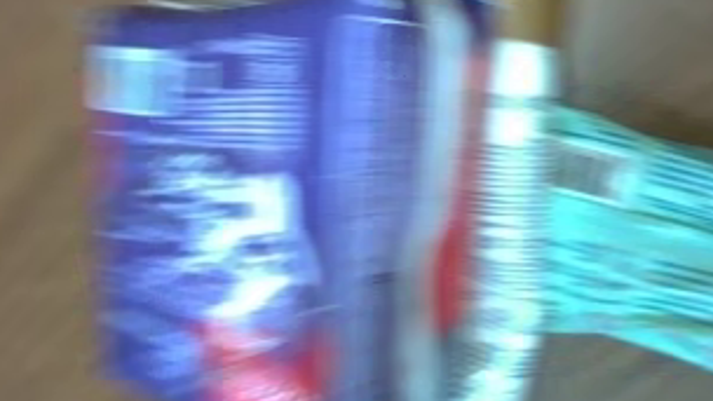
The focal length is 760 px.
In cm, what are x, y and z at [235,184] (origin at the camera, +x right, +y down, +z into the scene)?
(-3.0, -0.4, 19.0)

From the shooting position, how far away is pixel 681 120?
9.53 inches

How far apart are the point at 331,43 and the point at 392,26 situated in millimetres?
14

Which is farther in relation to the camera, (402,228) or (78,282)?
(78,282)

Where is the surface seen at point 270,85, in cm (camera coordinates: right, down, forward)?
(-2.0, -2.7, 17.8)

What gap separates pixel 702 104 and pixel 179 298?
172 millimetres

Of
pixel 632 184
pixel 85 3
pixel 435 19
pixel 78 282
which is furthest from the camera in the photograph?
pixel 78 282

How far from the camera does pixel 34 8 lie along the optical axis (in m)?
0.297

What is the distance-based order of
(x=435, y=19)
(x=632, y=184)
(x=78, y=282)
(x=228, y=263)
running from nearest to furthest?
(x=435, y=19), (x=228, y=263), (x=632, y=184), (x=78, y=282)

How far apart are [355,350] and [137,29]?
11.2 cm

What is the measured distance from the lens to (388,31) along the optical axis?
16.4 cm

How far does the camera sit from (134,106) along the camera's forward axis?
0.715ft

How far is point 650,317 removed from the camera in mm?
234

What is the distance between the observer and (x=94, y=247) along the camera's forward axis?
306 mm

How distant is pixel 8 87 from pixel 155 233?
0.133 metres

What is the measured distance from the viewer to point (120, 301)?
23.5 centimetres

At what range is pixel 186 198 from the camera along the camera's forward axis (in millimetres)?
204

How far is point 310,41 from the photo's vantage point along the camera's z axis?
6.69 inches

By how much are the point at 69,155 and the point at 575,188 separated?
196 millimetres

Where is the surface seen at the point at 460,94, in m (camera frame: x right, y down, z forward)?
(0.024, -0.025, 0.178)

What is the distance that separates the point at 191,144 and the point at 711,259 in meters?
0.154

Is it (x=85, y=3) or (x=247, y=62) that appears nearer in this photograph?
(x=247, y=62)

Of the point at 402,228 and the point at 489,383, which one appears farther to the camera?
the point at 489,383
